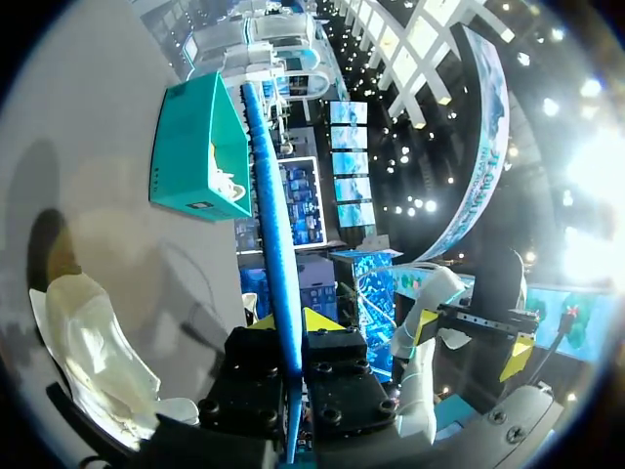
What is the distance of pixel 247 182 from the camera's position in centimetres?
68.6

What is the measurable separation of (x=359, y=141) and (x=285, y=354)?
713.8 centimetres

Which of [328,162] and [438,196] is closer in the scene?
[438,196]

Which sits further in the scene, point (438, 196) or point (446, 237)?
point (438, 196)

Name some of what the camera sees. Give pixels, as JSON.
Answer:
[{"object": "shoe", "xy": [88, 341]}, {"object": "insole", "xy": [277, 253]}]

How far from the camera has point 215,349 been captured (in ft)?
1.657

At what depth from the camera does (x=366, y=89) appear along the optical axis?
5.964 metres

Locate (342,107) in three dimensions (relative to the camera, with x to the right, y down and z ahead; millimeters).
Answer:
(1216, -4248, 5977)

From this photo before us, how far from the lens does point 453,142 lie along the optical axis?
3462 mm

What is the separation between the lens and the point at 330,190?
20.865ft

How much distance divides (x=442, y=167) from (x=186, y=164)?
17.292ft

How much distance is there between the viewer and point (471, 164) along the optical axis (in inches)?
123.10

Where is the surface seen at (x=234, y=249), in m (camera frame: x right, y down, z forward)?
(-0.326, 0.071, 0.907)

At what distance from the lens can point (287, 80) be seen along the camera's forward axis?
4596 millimetres

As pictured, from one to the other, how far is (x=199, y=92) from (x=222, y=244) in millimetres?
548

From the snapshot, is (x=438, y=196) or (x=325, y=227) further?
(x=325, y=227)

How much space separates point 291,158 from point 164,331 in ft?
21.040

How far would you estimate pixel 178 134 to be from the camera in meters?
0.322
